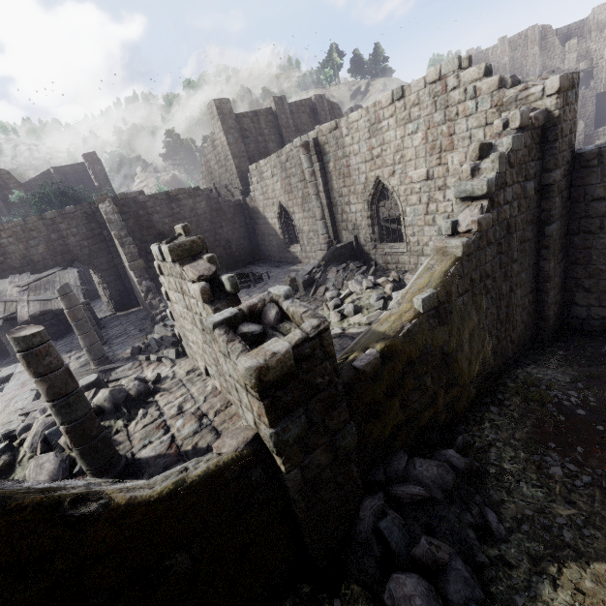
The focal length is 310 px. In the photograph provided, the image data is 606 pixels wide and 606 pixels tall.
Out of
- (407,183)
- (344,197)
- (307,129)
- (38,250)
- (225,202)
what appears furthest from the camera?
(307,129)

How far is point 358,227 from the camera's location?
1533cm

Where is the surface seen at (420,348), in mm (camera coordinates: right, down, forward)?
(2499, 952, 6577)

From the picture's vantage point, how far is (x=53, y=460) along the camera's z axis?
21.9 ft

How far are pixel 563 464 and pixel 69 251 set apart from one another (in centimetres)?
2386

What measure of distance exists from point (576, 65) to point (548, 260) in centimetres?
6484

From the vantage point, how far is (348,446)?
202 inches

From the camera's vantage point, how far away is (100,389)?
28.8 feet

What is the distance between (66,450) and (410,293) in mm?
8731

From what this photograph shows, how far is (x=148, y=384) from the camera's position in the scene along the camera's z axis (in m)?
9.06

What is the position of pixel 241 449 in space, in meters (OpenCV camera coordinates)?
(-0.90, 2.15, 4.54)

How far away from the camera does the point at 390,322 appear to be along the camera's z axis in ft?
21.1

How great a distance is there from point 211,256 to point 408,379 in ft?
15.6

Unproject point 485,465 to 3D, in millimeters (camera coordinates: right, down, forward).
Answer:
(3928, 3483, 6671)

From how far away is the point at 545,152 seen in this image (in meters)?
8.37

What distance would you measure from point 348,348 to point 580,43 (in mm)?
86102

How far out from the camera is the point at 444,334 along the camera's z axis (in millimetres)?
7098

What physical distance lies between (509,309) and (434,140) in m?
6.31

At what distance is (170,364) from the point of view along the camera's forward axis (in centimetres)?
1040

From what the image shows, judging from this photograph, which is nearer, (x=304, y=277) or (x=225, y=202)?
(x=304, y=277)

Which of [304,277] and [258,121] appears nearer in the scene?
[304,277]

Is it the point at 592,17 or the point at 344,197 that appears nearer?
the point at 344,197

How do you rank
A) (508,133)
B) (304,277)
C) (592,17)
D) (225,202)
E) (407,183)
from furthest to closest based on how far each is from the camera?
(592,17) → (225,202) → (304,277) → (407,183) → (508,133)
